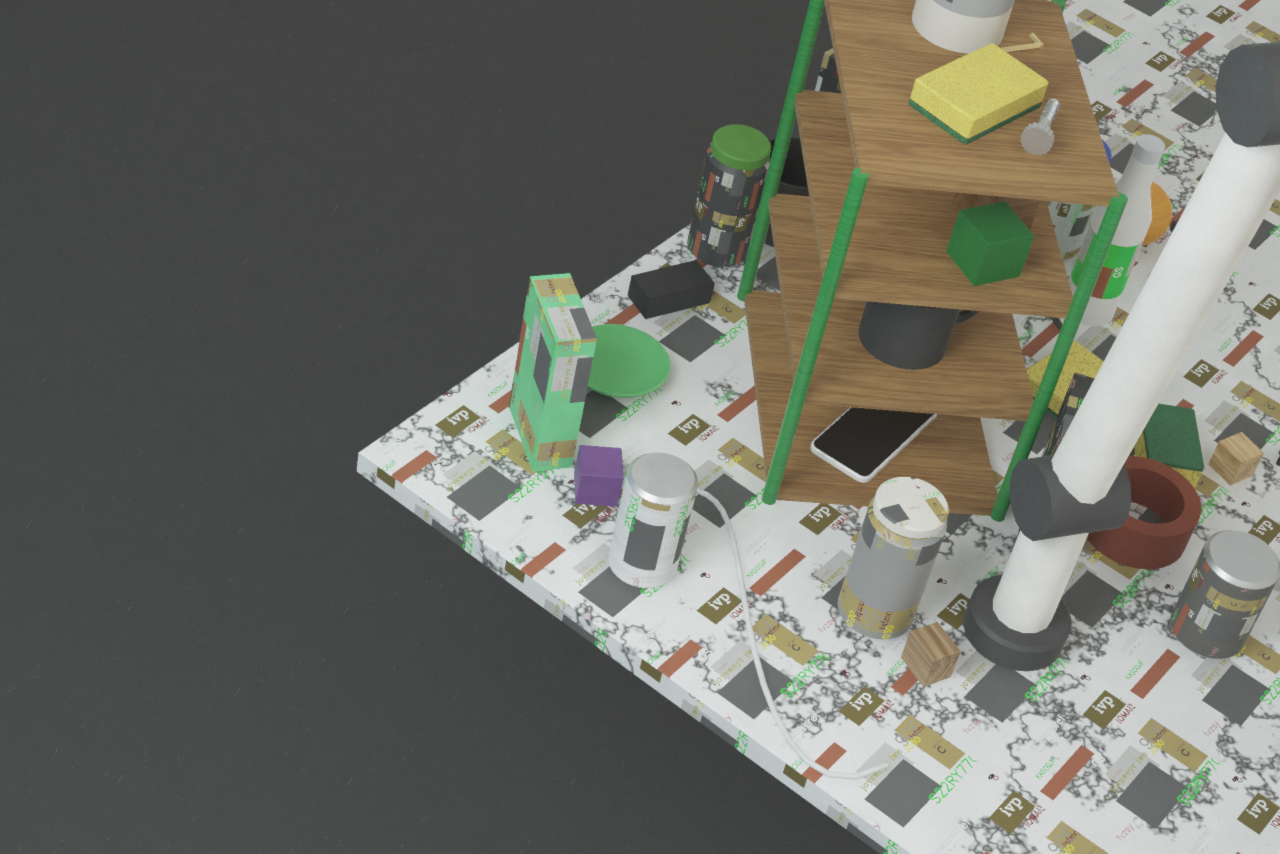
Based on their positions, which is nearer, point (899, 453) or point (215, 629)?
point (899, 453)

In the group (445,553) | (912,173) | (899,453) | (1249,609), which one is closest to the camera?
(912,173)

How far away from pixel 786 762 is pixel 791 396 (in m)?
0.350

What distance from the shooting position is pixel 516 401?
2.299 m

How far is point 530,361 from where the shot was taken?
88.09 inches

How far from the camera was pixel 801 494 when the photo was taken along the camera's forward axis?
229.1cm

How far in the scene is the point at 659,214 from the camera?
3.601m

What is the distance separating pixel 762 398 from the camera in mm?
2381

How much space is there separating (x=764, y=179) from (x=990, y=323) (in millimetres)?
309

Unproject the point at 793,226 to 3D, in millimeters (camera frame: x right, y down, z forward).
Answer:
(156, -204, 2376)

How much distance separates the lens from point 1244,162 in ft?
5.700

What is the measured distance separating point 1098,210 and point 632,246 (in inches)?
45.81

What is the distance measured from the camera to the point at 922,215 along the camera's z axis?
86.72 inches

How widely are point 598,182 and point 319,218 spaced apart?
17.73 inches

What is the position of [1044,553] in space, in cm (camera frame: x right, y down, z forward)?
(36.4, 11.4, 210.0)

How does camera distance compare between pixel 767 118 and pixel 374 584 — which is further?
pixel 767 118

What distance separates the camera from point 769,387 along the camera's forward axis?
239.5 centimetres
